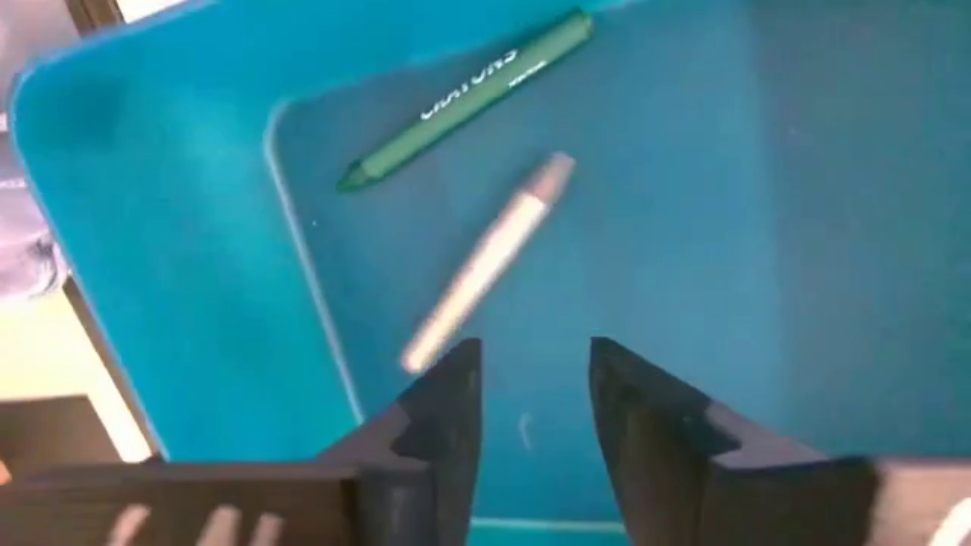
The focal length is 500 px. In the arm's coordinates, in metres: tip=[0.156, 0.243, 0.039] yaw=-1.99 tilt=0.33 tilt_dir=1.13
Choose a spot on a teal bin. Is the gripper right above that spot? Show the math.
Teal bin: at (182, 228)
Where the gripper would land: (578, 286)
Gap right in the image ≈ -0.106 m
Gap up in the image ≈ 0.019 m
Image right, in the arm's axes = (cos(yaw), sin(yaw)) = (cos(-1.99), sin(-1.99)) = (-0.407, -0.913)
Image up, in the arm's axes = (-sin(yaw), cos(yaw)) = (0.913, -0.407)
Move = gap right × image right + gap up × image up = -0.106 × (-0.407, -0.913) + 0.019 × (0.913, -0.407) = (0.060, 0.089) m
Goal = tip + move = (0.156, 0.243) + (0.060, 0.089) = (0.216, 0.332) m
Distance to move = √(0.060² + 0.089²) = 0.107 m
Lined up (within 0.02 m)? 0.107 ≥ 0.02, so no
